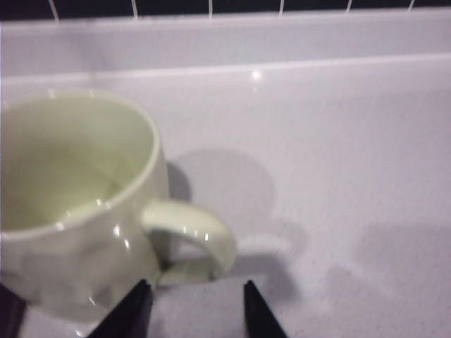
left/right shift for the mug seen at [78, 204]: left: 9.0cm
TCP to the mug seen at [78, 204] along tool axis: 10.0cm
